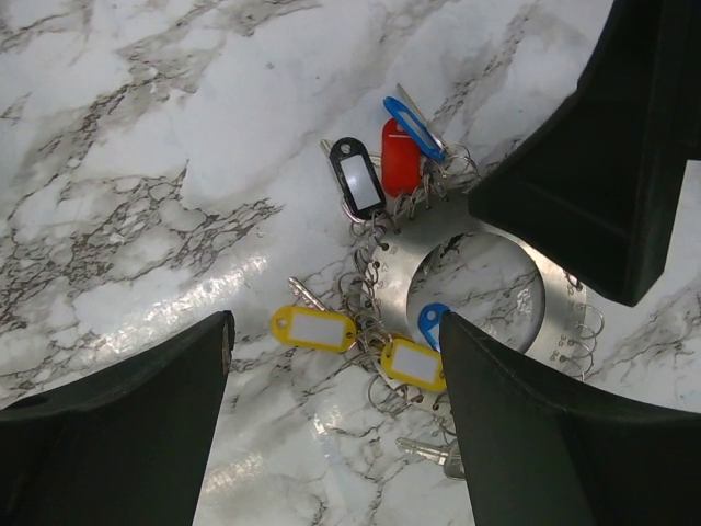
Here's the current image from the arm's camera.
In a NumPy image array indexed as img[row, col] with row 0 at the top, is the row index of the blue tag seen at [429, 318] larger than that of the red tag seen at [400, 150]?
Answer:
yes
If a gripper meant to grasp the leftmost of the yellow tag seen at [298, 326] or the blue tag seen at [429, 318] in the image slipped onto the other one, which did it end up grasping?
Answer:
the blue tag
Passing an item from the spot of the yellow tag seen at [298, 326] to the spot of the blue tag seen at [429, 318], which image direction does it move: right or left?
Answer:
right
